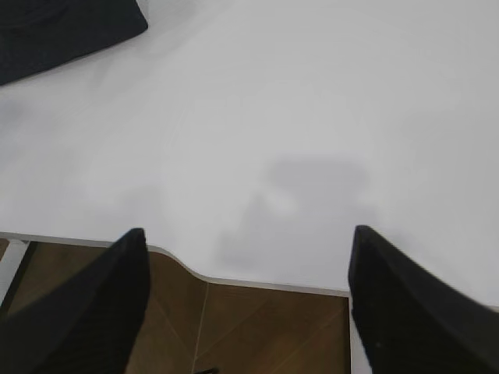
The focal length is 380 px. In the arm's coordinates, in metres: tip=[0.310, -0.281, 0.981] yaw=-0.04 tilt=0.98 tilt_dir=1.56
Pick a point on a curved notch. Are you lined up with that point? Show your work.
Curved notch: pixel (183, 264)
Where the gripper would land, going straight down: (255, 349)
Error right in the image ≈ -0.065 m
Error up in the image ≈ 0.074 m
Image right, in the arm's axes = (cos(yaw), sin(yaw)) = (cos(-0.04), sin(-0.04)) = (0.999, -0.040)
Image up, in the arm's axes = (-sin(yaw), cos(yaw)) = (0.040, 0.999)
Move = error right · image right + error up · image up = -0.065 · (0.999, -0.040) + 0.074 · (0.040, 0.999) = (-0.062, 0.077) m
Goal = tip + move = (0.310, -0.281) + (-0.062, 0.077) = (0.248, -0.204) m
Length of the move = √((-0.062)² + 0.077²) = 0.099 m
Lined up (within 0.02 m)? 0.099 ≥ 0.02, so no
